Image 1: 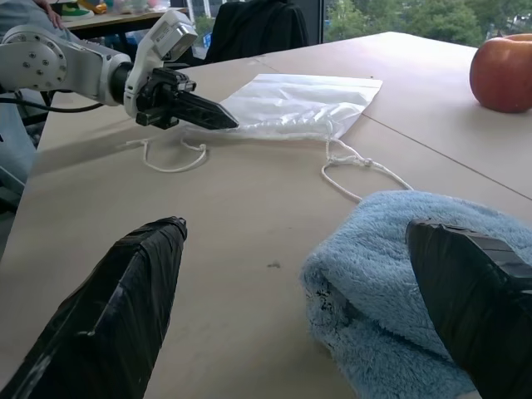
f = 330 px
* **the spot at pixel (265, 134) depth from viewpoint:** 36.1 cm
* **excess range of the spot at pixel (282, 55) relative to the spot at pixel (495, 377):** 62.2 cm
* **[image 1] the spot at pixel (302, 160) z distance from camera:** 31.8 cm
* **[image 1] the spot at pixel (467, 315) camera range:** 7.1 cm
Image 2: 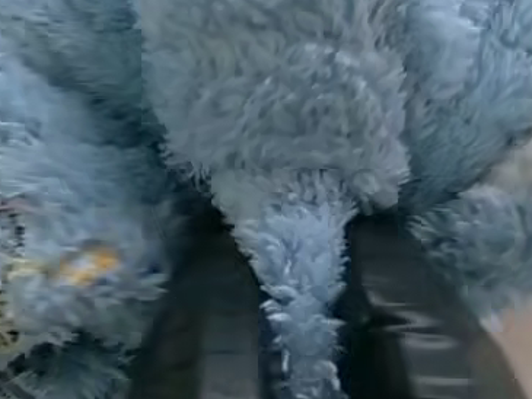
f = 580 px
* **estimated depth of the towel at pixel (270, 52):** 6.4 cm
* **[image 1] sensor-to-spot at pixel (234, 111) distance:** 41.7 cm
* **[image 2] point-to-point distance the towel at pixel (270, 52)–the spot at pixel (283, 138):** 1.0 cm
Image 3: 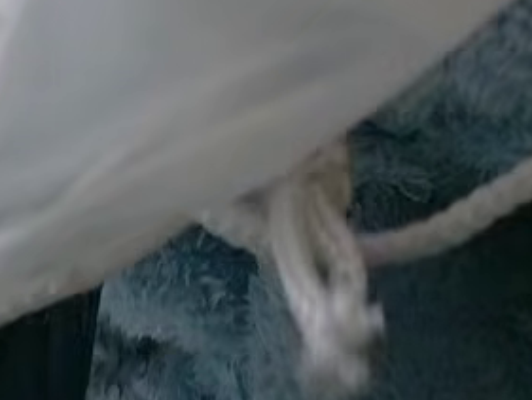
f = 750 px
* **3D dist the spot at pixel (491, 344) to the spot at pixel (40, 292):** 5.0 cm
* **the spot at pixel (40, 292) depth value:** 7.2 cm
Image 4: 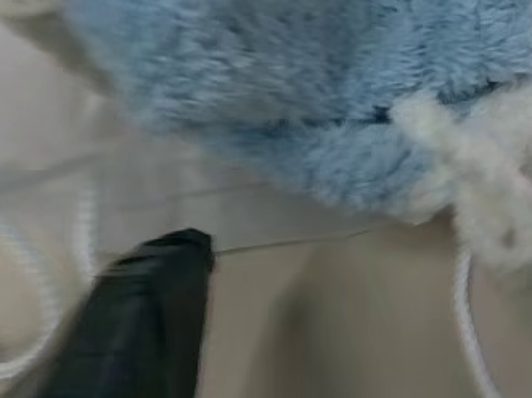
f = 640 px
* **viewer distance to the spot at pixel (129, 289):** 7.5 cm
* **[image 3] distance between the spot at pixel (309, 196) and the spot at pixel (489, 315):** 2.7 cm
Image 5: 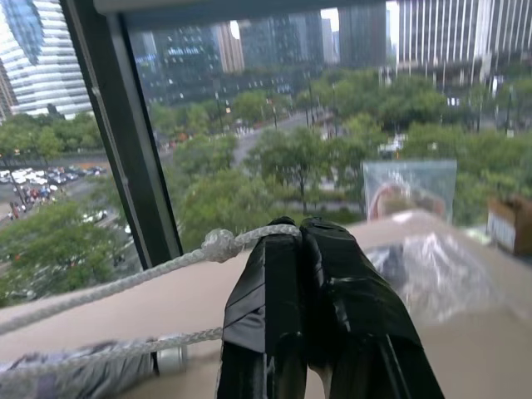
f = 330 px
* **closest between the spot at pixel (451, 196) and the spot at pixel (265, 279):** The spot at pixel (265, 279)
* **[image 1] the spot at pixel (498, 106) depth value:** 37.7 cm
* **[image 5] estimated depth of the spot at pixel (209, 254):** 9.3 cm
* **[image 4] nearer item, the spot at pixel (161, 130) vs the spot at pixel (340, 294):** The spot at pixel (161, 130)
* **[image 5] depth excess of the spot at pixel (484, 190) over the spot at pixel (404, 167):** 18.6 cm
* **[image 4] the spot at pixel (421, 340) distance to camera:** 11.7 cm
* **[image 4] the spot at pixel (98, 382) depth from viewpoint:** 6.2 cm
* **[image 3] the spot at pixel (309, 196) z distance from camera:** 7.7 cm
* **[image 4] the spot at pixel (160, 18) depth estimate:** 7.6 cm
